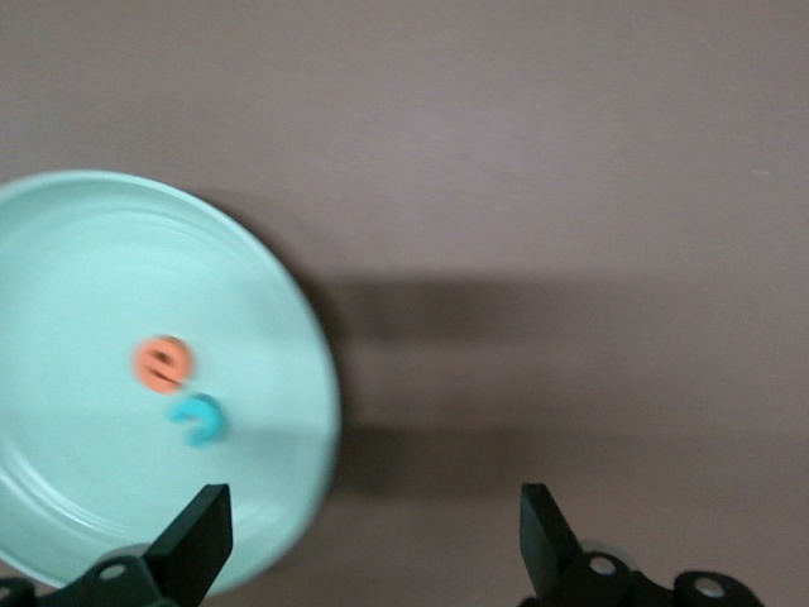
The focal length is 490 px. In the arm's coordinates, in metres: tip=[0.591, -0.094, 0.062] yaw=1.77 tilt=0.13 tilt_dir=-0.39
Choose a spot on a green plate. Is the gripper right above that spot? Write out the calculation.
Green plate: at (116, 259)
Going straight down, the gripper lands at: (397, 410)
Error right in the image ≈ -0.127 m
Error up in the image ≈ 0.075 m
Image right, in the arm's axes = (cos(yaw), sin(yaw)) = (cos(1.77), sin(1.77)) = (-0.198, 0.980)
Image up, in the arm's axes = (-sin(yaw), cos(yaw)) = (-0.980, -0.198)
Move = error right · image right + error up · image up = -0.127 · (-0.198, 0.980) + 0.075 · (-0.980, -0.198) = (-0.048, -0.139) m
Target = tip + move = (0.591, -0.094) + (-0.048, -0.139) = (0.543, -0.233) m
Length of the move = √((-0.048)² + (-0.139)²) = 0.147 m
Lined up (within 0.02 m)? 0.147 ≥ 0.02, so no
